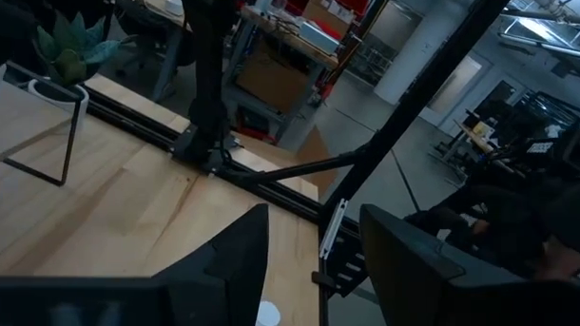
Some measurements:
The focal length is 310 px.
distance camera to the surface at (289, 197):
33.1 inches
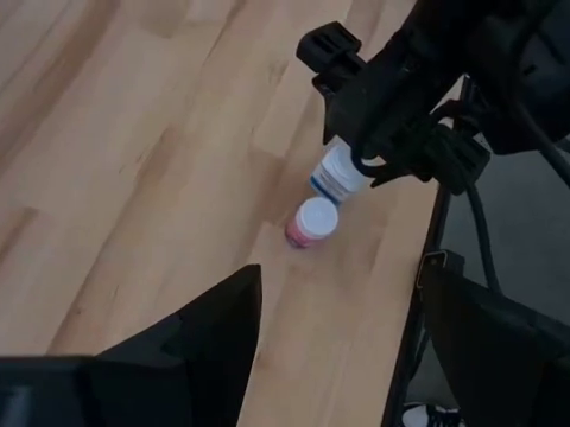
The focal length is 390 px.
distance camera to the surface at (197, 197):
17.0 inches
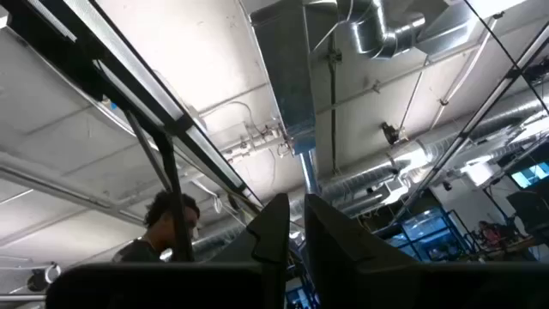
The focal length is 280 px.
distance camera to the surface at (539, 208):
112.0 inches
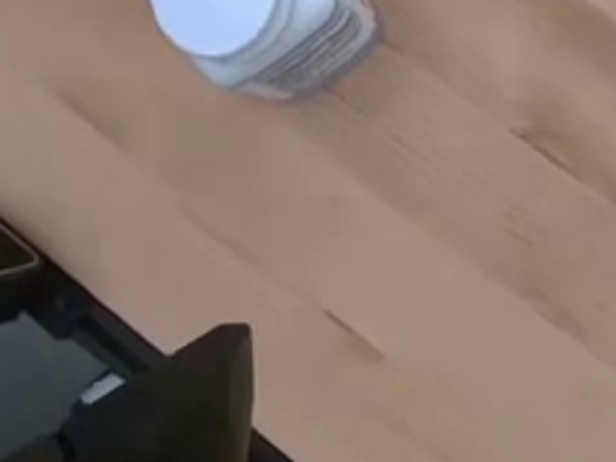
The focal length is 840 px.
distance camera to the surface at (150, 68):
13.3 inches
